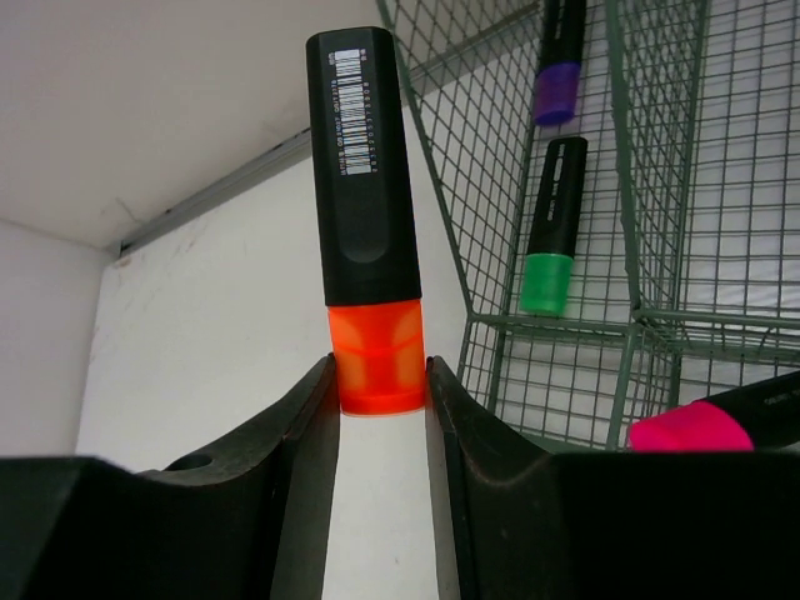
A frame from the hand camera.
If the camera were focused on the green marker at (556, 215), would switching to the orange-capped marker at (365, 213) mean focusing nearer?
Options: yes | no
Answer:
yes
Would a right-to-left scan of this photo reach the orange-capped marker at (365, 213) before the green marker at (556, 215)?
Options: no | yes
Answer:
no
